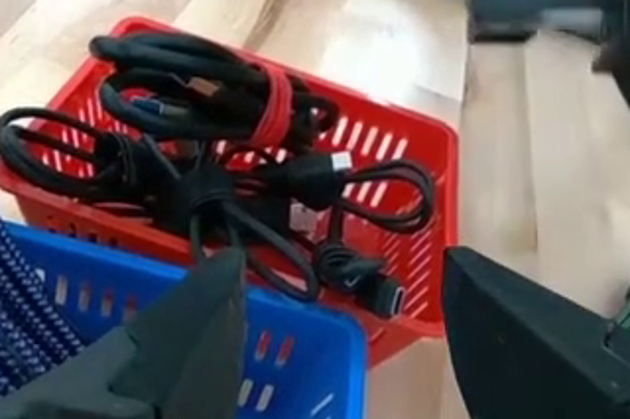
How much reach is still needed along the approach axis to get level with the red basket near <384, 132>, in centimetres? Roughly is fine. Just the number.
17
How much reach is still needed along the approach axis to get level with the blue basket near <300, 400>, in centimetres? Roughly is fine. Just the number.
7
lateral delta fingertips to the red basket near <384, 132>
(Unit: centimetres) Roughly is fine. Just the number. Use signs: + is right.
3
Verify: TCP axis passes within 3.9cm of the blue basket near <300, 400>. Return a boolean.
False
